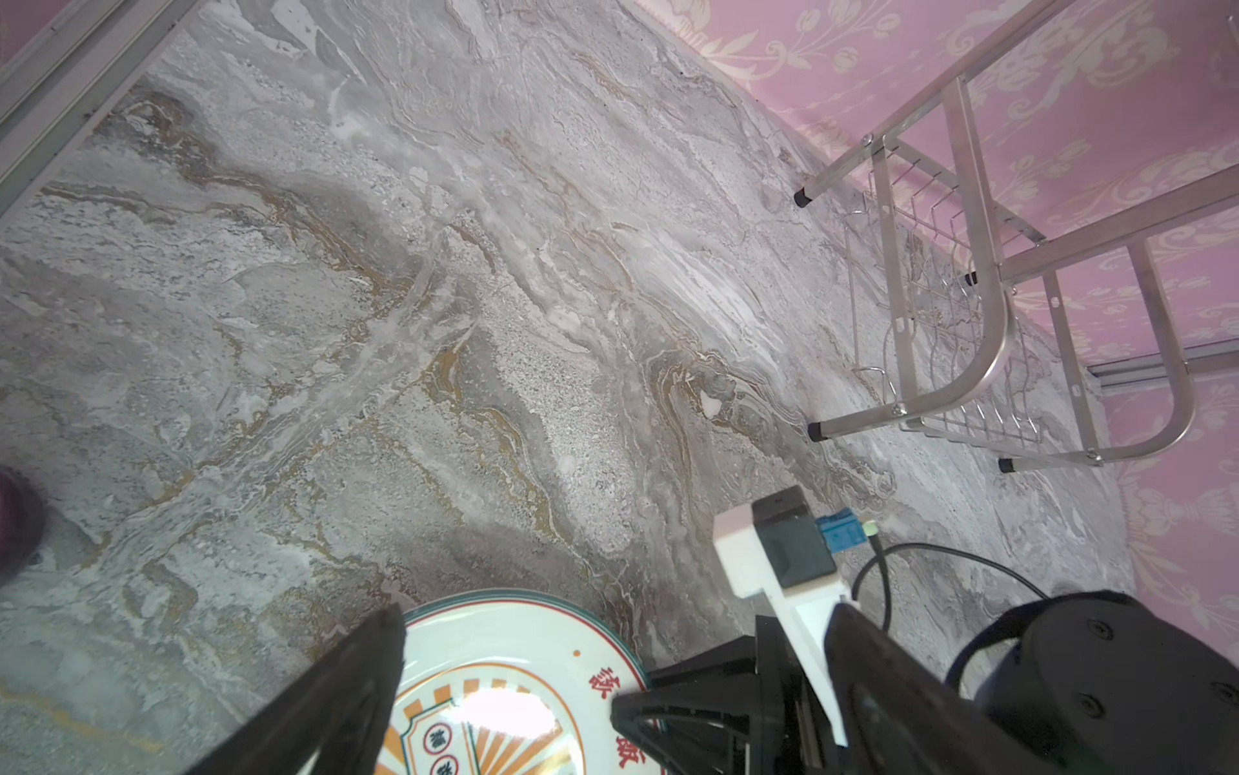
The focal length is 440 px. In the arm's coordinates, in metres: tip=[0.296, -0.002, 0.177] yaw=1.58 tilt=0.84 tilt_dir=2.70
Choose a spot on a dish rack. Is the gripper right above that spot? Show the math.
Dish rack: at (974, 369)
Spot straight below the gripper: (475, 556)
Offset right in the picture ≈ 0.274 m
Offset up in the picture ≈ 0.101 m
Picture right, in the arm's axes = (cos(yaw), sin(yaw)) = (cos(1.58), sin(1.58)) = (-0.009, 1.000)
Picture up, in the arm's axes = (-sin(yaw), cos(yaw)) = (-1.000, -0.009)
Move = offset right * picture right + offset up * picture up = 0.274 * (-0.009, 1.000) + 0.101 * (-1.000, -0.009) = (-0.103, 0.273) m
New position = tip + move = (0.296, -0.002) + (-0.103, 0.273) = (0.193, 0.271) m
Length of the move = sqrt((-0.103)^2 + 0.273^2) = 0.292 m
Lined up (within 0.02 m)? 0.292 >= 0.02, so no
